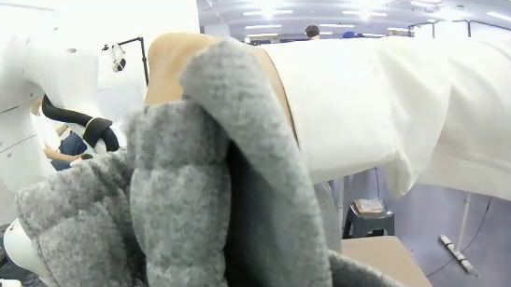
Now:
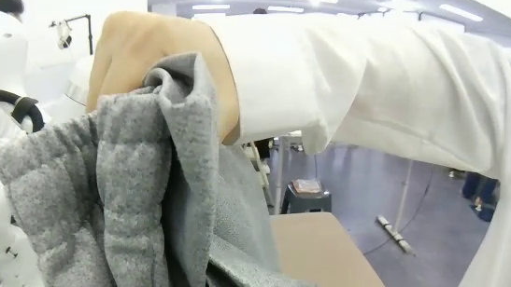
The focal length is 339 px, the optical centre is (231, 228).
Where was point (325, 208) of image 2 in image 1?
[388, 229]
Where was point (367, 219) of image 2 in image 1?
[430, 239]
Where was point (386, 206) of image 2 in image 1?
[448, 224]
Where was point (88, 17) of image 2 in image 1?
[140, 39]
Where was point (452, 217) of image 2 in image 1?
out of view
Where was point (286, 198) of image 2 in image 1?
[348, 218]
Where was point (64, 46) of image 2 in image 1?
[119, 69]
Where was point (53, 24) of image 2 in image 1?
[106, 48]
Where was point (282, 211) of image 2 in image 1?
[345, 231]
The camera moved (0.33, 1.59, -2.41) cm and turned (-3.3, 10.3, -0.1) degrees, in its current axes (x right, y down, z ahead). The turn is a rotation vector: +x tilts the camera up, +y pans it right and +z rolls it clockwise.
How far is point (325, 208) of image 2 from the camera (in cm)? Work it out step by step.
Match in image 1: (388, 229)
Lens distortion: too large to triangulate
Depth by eye ≈ 213.1 cm
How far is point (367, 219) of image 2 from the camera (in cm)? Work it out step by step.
Match in image 1: (430, 239)
Lens distortion: too large to triangulate
Depth by eye ≈ 260.1 cm
